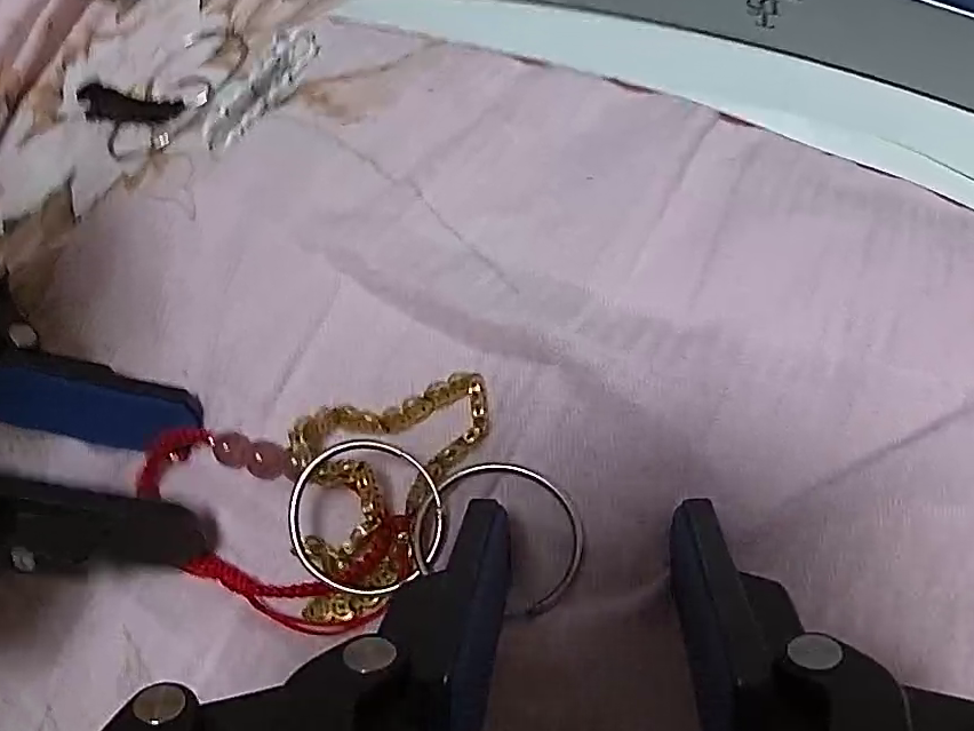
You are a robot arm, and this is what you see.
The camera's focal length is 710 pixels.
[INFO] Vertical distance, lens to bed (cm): 12
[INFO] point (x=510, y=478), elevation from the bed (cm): 0
